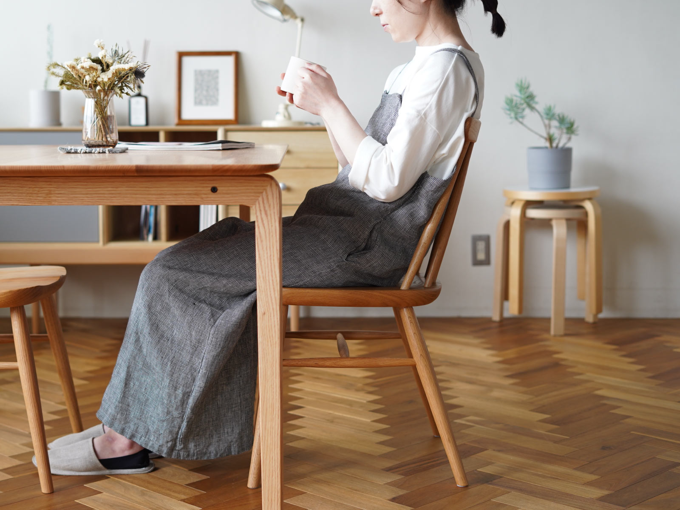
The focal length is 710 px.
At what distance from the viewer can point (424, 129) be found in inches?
52.8

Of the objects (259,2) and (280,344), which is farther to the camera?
(259,2)

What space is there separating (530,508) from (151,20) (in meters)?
2.60

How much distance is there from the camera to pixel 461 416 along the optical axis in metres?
1.96

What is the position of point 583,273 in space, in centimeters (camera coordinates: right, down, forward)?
(107, 8, 315)

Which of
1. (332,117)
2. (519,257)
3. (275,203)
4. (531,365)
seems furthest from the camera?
(519,257)

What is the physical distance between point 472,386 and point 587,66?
5.61ft

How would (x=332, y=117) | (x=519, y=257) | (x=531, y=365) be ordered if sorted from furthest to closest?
1. (x=519, y=257)
2. (x=531, y=365)
3. (x=332, y=117)

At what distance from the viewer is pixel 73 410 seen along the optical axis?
1727 mm

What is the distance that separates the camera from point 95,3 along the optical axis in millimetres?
3127

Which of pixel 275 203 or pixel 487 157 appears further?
pixel 487 157

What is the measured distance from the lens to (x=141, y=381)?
4.75 ft

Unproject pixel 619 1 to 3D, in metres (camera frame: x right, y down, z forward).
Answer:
(1.23, -1.11, 3.13)

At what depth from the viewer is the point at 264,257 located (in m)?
1.17

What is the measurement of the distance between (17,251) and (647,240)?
2713 mm

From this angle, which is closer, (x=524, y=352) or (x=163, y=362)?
(x=163, y=362)

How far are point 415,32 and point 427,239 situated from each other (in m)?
0.46

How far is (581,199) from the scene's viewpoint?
117 inches

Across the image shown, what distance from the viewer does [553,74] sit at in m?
3.17

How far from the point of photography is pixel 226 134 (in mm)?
2857

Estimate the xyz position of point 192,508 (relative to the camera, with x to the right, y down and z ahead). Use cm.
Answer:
(-30, 51, 143)

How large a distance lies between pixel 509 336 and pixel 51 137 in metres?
2.00

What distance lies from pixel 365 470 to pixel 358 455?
87 millimetres
